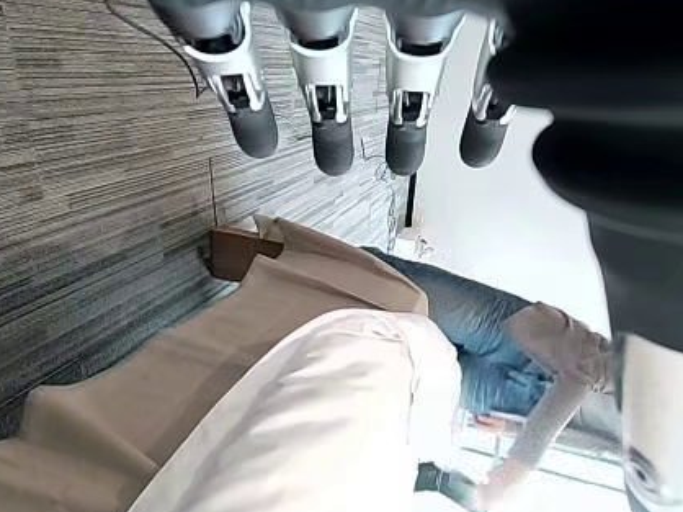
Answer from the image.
(1) So how far away from us is the point at <87, 481> in this picture in inches?
Solution: 18.4 in
(2) depth of the point at <74, 164>
I need it in inches.
Solution: 31.6 in
(3) Does the point at <283, 283> appear closer to the camera than the point at <384, 462> in this picture? Return a boolean.
Solution: False
(4) distance camera the point at <425, 26>
I need it in inches.
Solution: 4.9 in
(5) What is the depth value of the point at <185, 422> in inches?
Solution: 21.5 in
(6) I'd like the distance from the camera to the point at <33, 224>. I need it in inches.
Solution: 29.8 in
